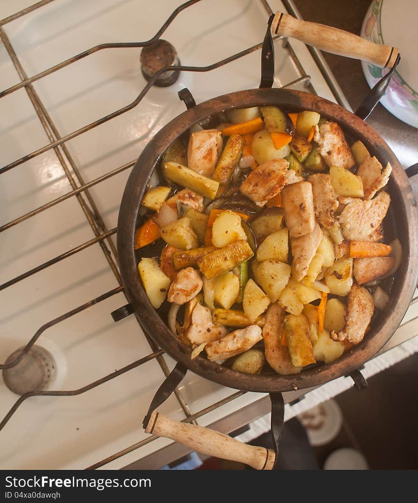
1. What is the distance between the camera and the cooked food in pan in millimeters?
About 579 millimetres.
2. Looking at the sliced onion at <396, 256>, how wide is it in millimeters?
It measures about 11 millimetres.
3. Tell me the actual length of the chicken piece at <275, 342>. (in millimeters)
66 millimetres or so.
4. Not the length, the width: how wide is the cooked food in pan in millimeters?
The cooked food in pan: about 248 millimetres.
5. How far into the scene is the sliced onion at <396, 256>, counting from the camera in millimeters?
I'd say 584 millimetres.
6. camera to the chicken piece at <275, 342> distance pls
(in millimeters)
I'd estimate 578 millimetres.
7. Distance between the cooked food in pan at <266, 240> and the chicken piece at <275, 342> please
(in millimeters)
Around 95 millimetres.
